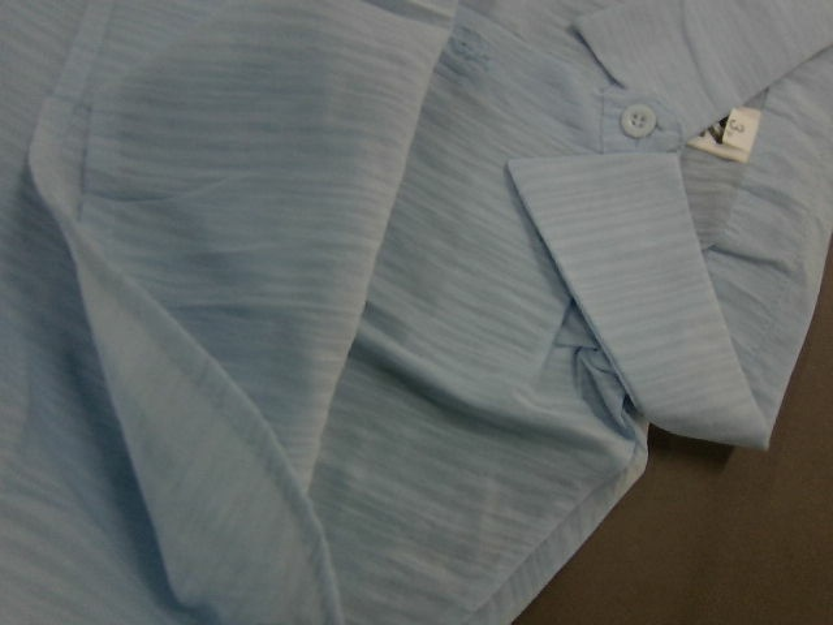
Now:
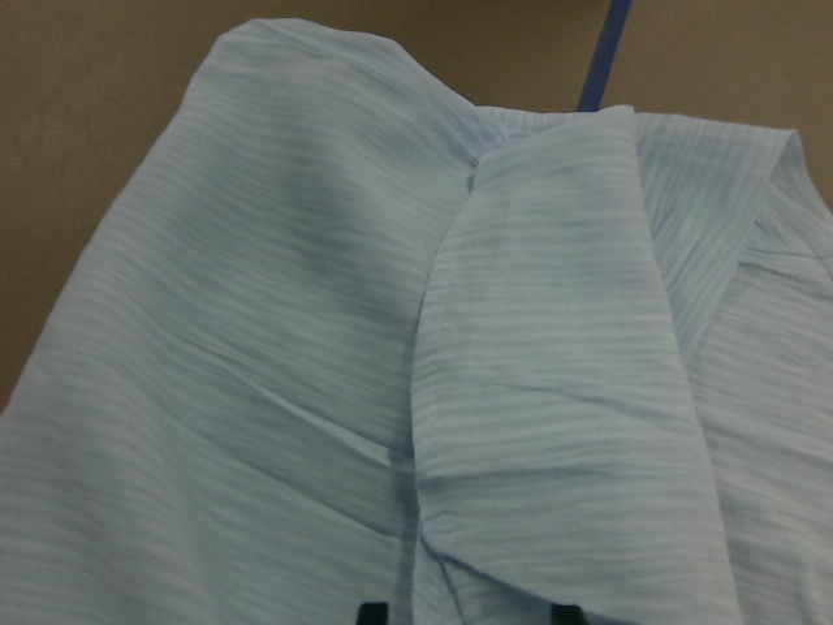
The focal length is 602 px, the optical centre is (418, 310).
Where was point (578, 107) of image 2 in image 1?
out of view
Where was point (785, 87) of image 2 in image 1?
out of view
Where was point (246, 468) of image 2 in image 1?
out of view
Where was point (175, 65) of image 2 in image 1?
out of view
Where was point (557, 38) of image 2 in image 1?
out of view
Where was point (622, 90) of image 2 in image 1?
out of view
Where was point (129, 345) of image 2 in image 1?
out of view
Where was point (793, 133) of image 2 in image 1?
out of view
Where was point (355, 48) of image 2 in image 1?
out of view
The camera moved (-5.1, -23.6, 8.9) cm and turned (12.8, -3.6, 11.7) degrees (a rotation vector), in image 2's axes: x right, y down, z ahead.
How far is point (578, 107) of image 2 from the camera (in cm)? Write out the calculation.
Match in image 1: out of view, so can't triangulate
Depth ≈ 28.6 cm
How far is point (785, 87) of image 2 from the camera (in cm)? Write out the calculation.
Match in image 1: out of view, so can't triangulate
Depth ≈ 29.4 cm
